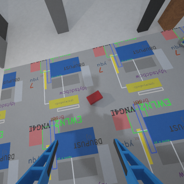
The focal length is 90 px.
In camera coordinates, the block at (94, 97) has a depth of 21 cm.
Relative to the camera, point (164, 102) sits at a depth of 22 cm.
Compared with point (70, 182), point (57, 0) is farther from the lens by 89 cm.
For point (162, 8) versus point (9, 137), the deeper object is point (162, 8).
